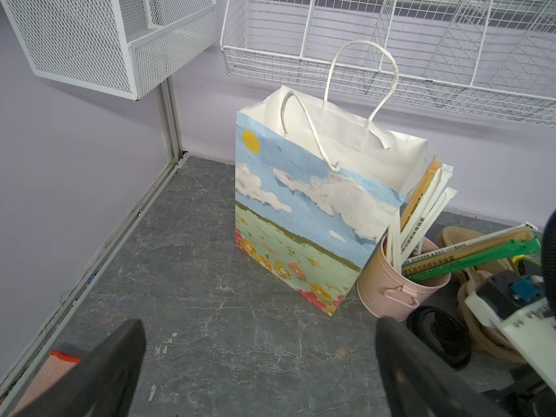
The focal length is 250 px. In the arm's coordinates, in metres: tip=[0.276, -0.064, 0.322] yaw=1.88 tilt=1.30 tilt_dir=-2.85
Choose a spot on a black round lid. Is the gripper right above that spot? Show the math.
Black round lid: at (439, 335)
Where the gripper would land: below the image
Error right in the image ≈ 0.319 m
Error up in the image ≈ 0.110 m
Image right, in the arm's axes = (cos(yaw), sin(yaw)) = (cos(1.88), sin(1.88)) = (-0.304, 0.953)
Image up, in the arm's axes = (-sin(yaw), cos(yaw)) = (-0.953, -0.304)
Move = error right × image right + error up × image up = 0.319 × (-0.304, 0.953) + 0.110 × (-0.953, -0.304) = (-0.202, 0.271) m
Goal = tip + move = (0.276, -0.064) + (-0.202, 0.271) = (0.074, 0.207) m
Length of the move = √((-0.202)² + 0.271²) = 0.338 m
Lined up (within 0.02 m)? 0.338 ≥ 0.02, so no
